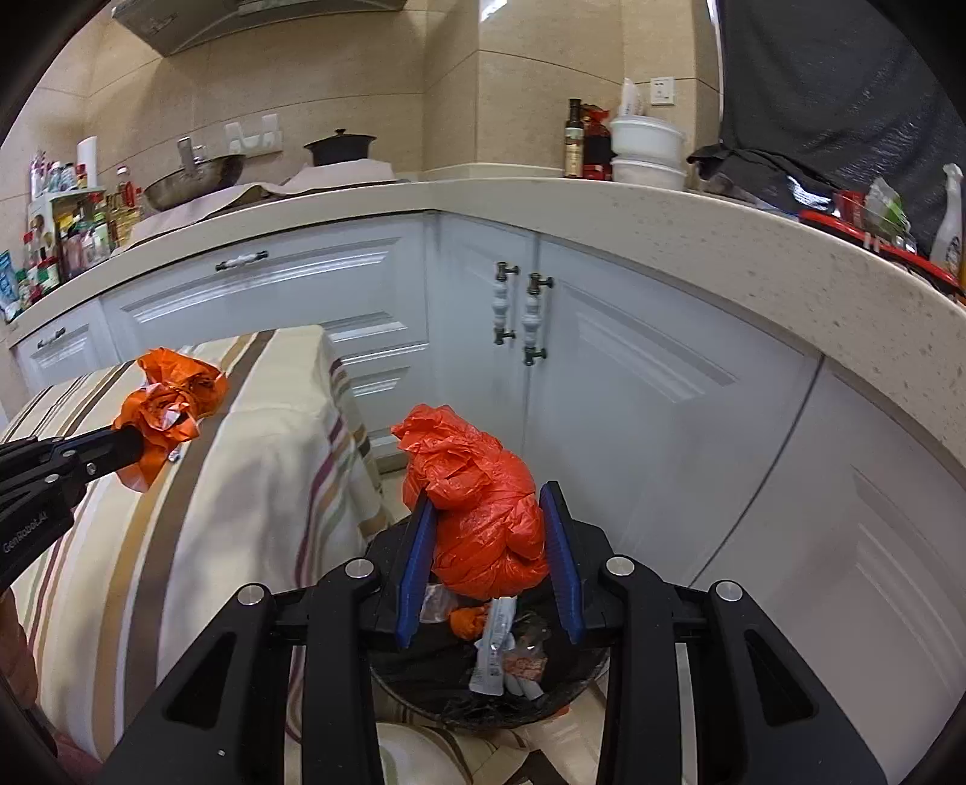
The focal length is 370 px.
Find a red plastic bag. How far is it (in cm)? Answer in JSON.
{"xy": [481, 489], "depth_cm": 11.1}
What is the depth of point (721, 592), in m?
0.06
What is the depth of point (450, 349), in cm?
82.6
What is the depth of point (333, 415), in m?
0.33
